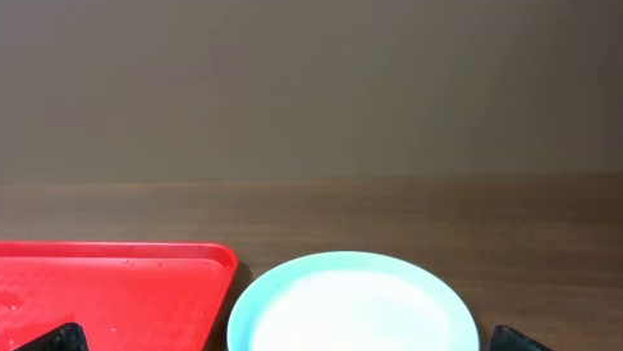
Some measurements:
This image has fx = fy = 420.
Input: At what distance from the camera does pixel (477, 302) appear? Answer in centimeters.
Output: 36.7 cm from the camera.
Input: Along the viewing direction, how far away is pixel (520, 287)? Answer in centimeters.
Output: It's roughly 38.3 cm from the lens.
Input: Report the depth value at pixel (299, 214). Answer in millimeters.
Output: The camera is 534 mm from pixel (299, 214).
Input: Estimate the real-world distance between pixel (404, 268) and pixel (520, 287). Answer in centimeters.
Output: Just about 10.6 cm.
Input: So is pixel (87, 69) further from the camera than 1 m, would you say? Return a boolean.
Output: False
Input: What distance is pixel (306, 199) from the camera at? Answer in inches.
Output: Somewhere near 22.7 in.
